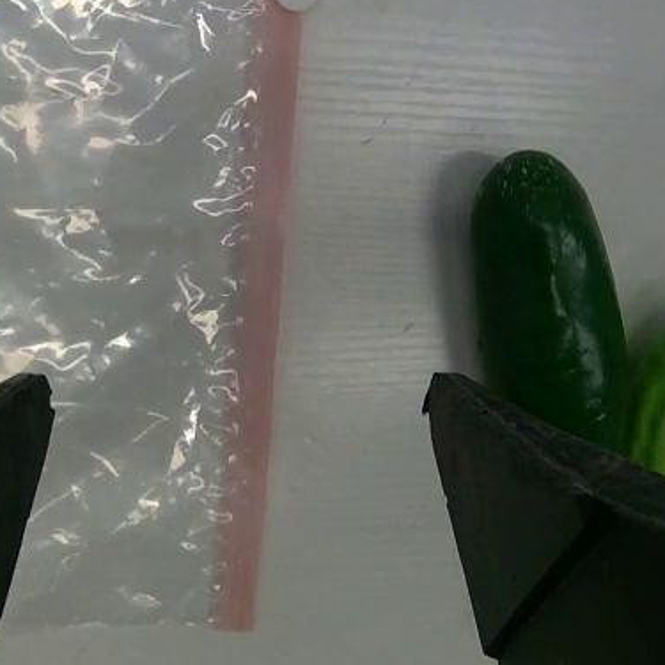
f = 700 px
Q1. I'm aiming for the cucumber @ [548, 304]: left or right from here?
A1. right

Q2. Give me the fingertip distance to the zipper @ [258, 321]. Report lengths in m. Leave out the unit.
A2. 0.110

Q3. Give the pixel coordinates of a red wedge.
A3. Red wedge not found

